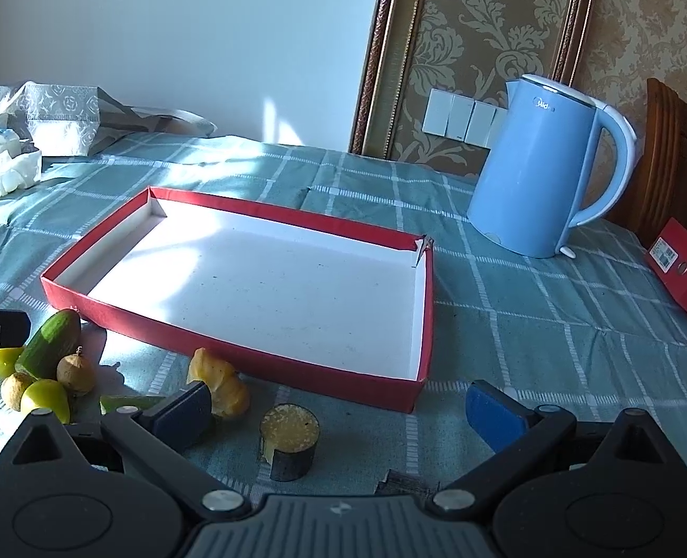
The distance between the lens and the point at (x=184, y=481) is 59 mm.
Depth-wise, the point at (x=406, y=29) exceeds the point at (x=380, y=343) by 289 mm.
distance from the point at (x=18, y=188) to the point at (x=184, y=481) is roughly 615 mm
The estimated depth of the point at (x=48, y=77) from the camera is 711 mm.
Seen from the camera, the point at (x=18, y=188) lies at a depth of 431 mm.
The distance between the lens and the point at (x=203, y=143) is 626 mm.
